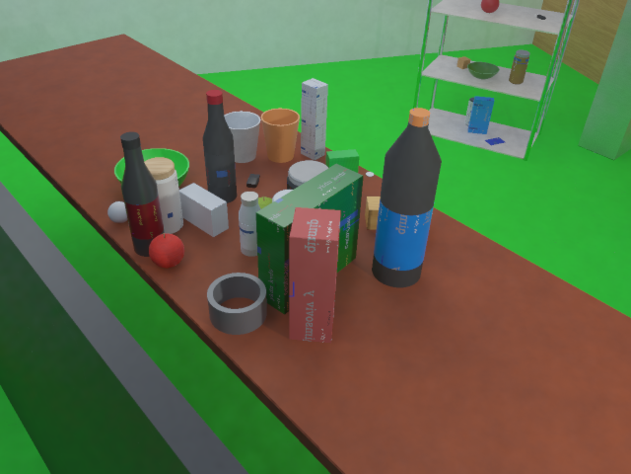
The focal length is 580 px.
- closer to viewer the bottle at (406, 203) vs the cup at (244, 135): the bottle
- closer to viewer the surface at (248, 178) vs the surface at (126, 278): the surface at (248, 178)
- closer to viewer the surface at (278, 116) vs the surface at (225, 327): the surface at (225, 327)
- closer to viewer the surface at (412, 275) vs the surface at (320, 256): the surface at (320, 256)
- measured depth of the surface at (407, 255): 97.7cm
- est. distance the bottle at (406, 203) to the cup at (244, 135): 50.9cm
